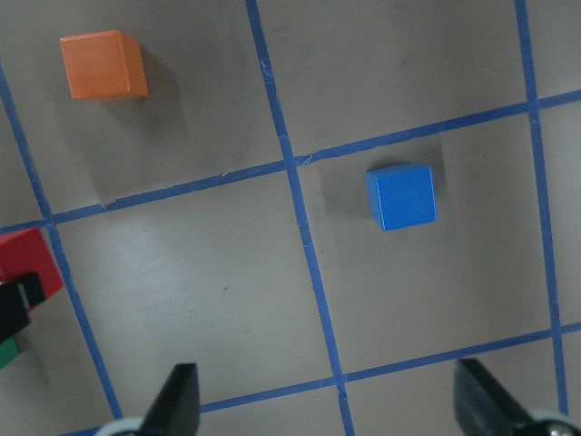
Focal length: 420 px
**If the photo were rotated 90 degrees clockwise, would the red block at (24, 253) appear below or above the blue block at (402, 199)?**
Above.

**Seen from the wrist camera, should the robot steer its gripper left or right to approach the blue block at (402, 199)?**
Right.

**Within the frame, could more equal-width items be lined up side by side to the right of the red block at (24, 253) than to its left?**
Yes.

